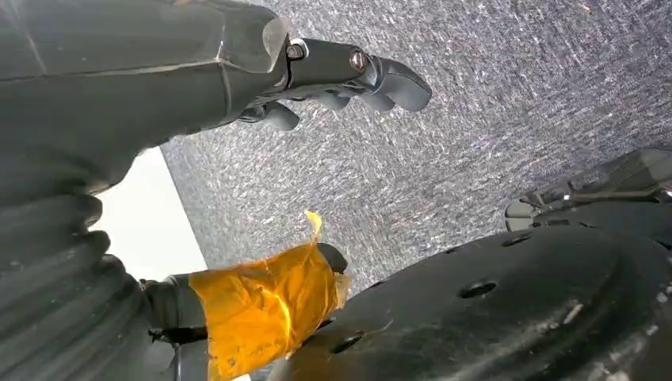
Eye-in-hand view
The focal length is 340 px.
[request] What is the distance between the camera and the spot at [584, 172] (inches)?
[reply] 20.0
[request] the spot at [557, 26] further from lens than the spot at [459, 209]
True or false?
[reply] false
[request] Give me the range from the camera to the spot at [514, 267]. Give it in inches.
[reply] 3.2
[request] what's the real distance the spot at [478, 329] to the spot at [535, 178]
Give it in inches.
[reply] 22.7
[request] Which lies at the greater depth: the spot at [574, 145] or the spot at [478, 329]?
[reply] spot at [574, 145]
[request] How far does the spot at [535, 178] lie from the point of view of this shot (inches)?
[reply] 21.9
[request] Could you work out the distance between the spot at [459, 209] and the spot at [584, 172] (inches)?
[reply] 8.1
